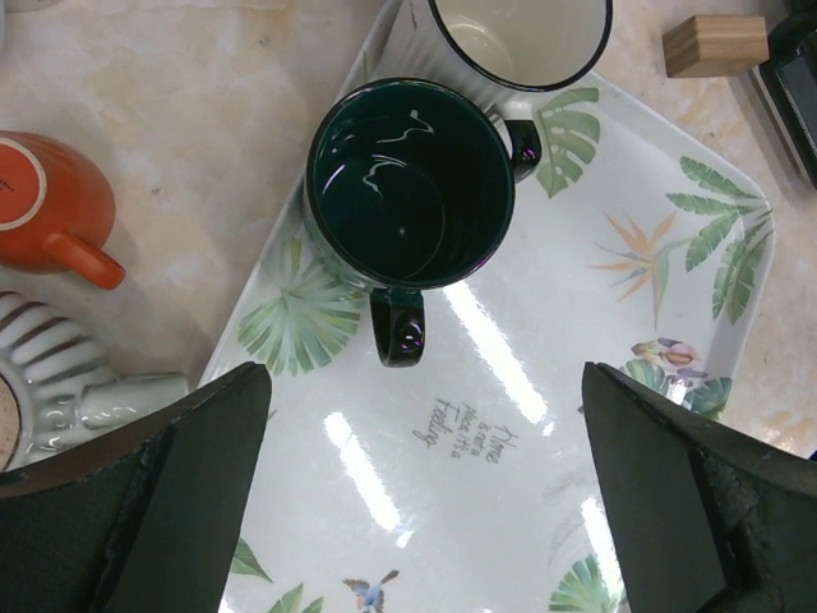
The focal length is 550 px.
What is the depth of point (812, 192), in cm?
41.7
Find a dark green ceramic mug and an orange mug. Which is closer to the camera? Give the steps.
Dark green ceramic mug: pixel (412, 169), depth ~ 30.5 cm
Orange mug: pixel (26, 194), depth ~ 22.0 cm
Depths: 22.0 < 30.5
Closer to the camera: orange mug
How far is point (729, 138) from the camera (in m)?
0.394
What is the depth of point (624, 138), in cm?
36.2
